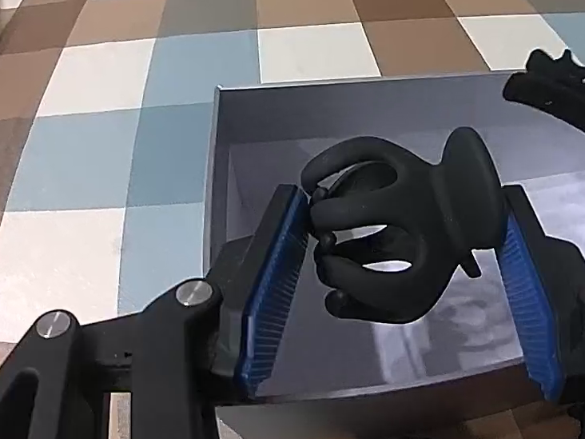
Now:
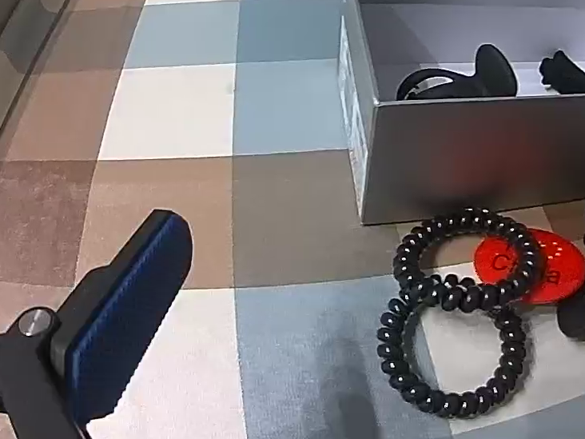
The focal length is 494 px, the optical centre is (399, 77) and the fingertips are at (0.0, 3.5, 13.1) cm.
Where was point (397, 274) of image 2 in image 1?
out of view
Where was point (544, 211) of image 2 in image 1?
[514, 416]
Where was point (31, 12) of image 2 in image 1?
out of view
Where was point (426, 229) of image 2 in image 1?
out of view
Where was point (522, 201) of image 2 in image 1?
[483, 407]
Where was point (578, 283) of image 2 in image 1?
out of view
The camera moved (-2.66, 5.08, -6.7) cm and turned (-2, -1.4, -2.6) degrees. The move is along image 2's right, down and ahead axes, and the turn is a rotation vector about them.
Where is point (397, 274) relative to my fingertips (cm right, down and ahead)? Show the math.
In image 1: out of view, so can't triangulate
Depth by eye ≈ 16.3 cm
Right of the camera ≈ -0.1 cm
Down from the camera ≈ 6.9 cm
From the fingertips = (right, down, depth) - fingertips = (-0.1, 6.9, 16.3) - (0.0, 3.5, 13.1) = (-0.1, 3.4, 3.2) cm
Is that point where the fingertips would close? no
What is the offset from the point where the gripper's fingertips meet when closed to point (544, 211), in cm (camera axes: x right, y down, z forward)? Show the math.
In image 1: (514, 416)
Lens distortion: too large to triangulate
Depth by eye ≈ 20.2 cm
Right of the camera ≈ 6.3 cm
Down from the camera ≈ 5.8 cm
From the fingertips = (right, down, depth) - fingertips = (6.3, 5.8, 20.2) - (0.0, 3.5, 13.1) = (6.3, 2.3, 7.1) cm
Is that point where the fingertips would close? no
